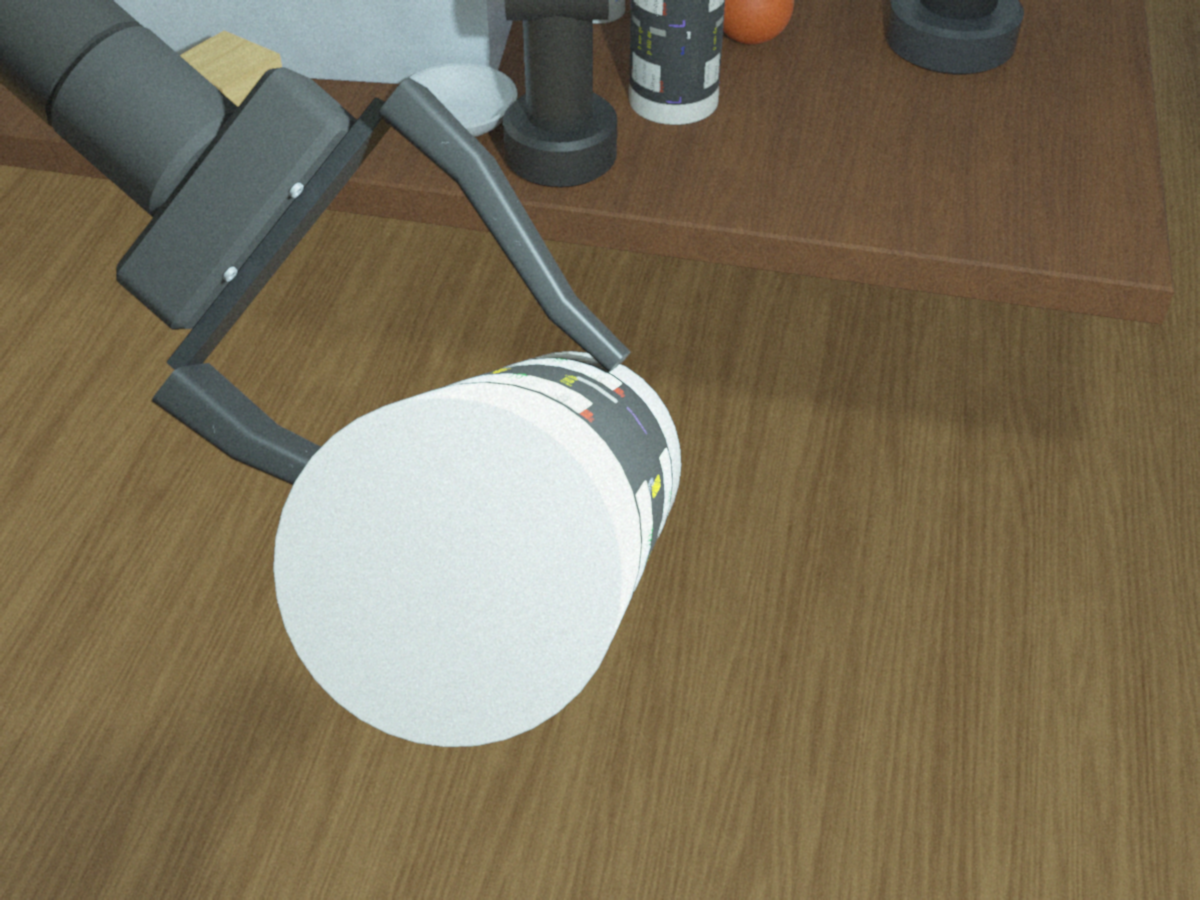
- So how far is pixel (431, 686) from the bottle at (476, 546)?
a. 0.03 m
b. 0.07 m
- a.
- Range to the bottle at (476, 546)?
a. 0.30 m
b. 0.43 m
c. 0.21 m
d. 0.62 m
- a.
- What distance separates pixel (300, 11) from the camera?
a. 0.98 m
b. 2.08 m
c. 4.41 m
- a.
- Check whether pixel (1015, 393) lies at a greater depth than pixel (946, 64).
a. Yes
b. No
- a.
